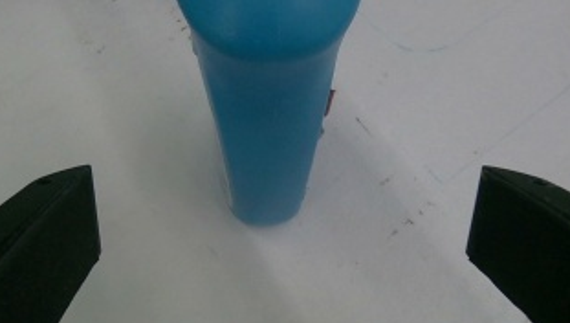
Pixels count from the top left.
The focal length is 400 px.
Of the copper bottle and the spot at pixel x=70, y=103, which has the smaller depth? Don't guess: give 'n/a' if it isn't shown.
n/a
What's the 3D distance the blue bottle at pixel x=266, y=76 to the spot at pixel x=127, y=211? Give it in cm. Number only. Don't guess: give 'n/a' if it isn't shown.
16.6
